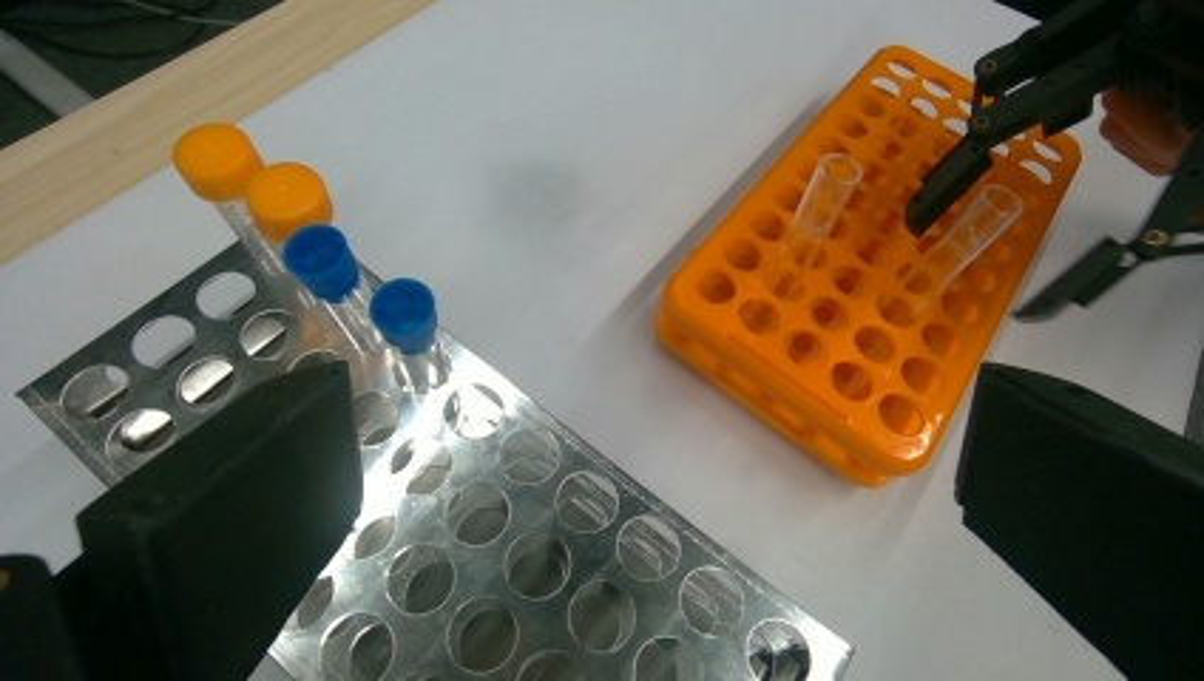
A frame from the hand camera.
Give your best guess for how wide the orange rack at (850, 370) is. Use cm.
Something like 12.3 centimeters.
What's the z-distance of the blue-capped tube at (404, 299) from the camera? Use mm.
160 millimeters.
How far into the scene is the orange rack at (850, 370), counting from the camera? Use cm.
Around 25.5 centimeters.
